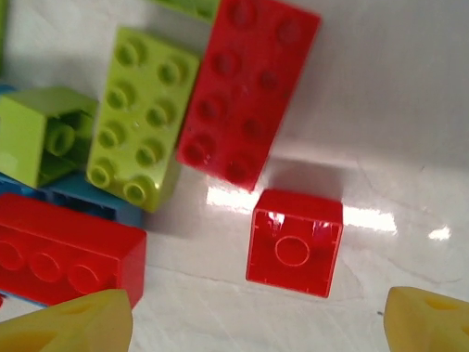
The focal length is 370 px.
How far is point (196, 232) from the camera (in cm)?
16.6
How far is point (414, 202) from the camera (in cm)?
13.9
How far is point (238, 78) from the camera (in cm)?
12.0
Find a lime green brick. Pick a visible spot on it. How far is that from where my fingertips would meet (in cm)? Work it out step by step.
Where the fingertips would meet: at (256, 307), depth ≈ 9.3 cm
Lime green brick: at (132, 163), depth ≈ 14.0 cm
Forward = object depth − fingertip depth = 14.0 − 9.3 = 4.7 cm
Right of the fingertips ≈ -4.7 cm
Down from the fingertips ≈ -3.7 cm
Distance = √(forward² + right² + down²) = √(4.7² + (-4.7)² + (-3.7)²) = 7.6 cm
